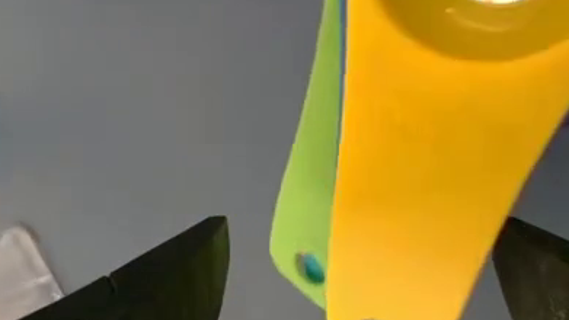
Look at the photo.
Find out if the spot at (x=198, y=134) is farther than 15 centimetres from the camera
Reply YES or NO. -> YES
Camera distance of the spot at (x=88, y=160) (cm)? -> 27.2 centimetres
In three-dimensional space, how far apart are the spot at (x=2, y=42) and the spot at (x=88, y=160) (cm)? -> 10.6 centimetres
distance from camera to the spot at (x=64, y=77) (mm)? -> 274 millimetres
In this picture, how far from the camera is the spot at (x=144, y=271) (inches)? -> 3.1 inches
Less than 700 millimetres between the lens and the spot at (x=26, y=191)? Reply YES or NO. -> YES
